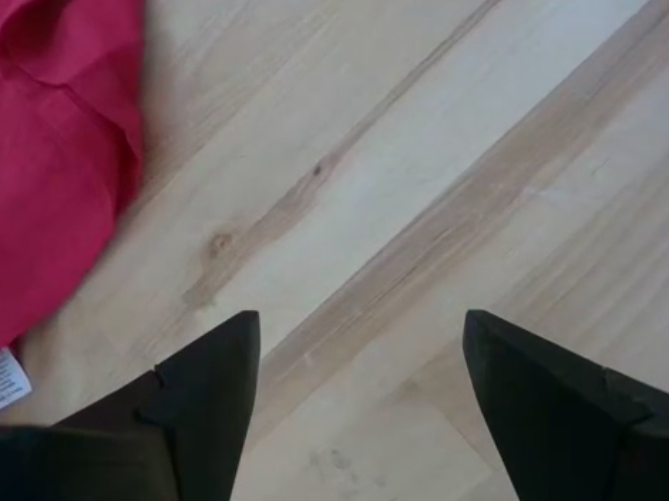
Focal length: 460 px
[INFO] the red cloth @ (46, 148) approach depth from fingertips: 0.138m
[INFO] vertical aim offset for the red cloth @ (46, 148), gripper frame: 0.027m up
